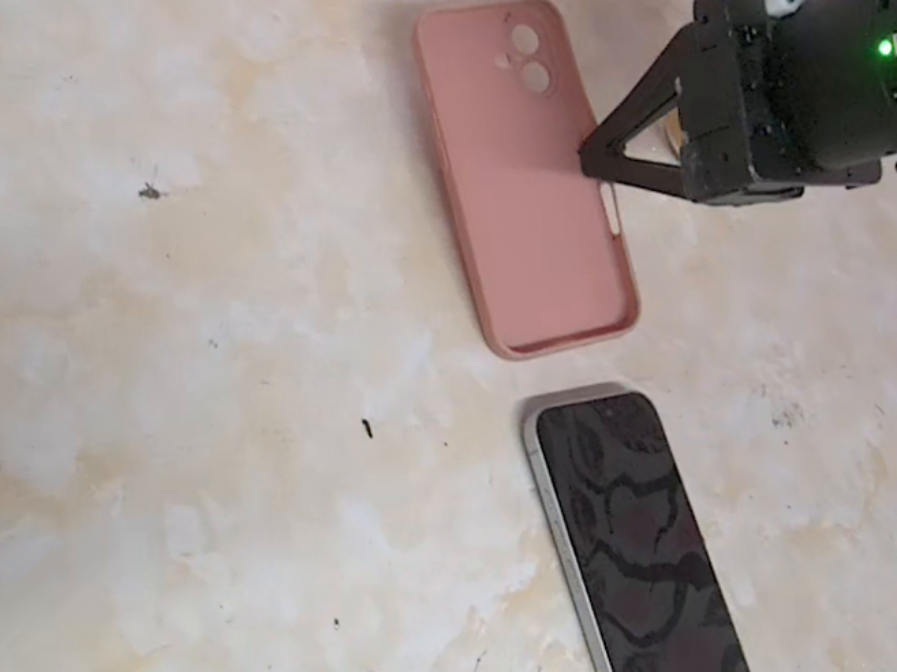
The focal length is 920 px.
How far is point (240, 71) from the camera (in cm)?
38.6
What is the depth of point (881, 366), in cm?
51.3
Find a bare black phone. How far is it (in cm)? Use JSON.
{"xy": [654, 600], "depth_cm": 36.5}
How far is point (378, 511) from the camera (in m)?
0.333
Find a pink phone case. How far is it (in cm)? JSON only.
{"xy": [524, 204], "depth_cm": 41.6}
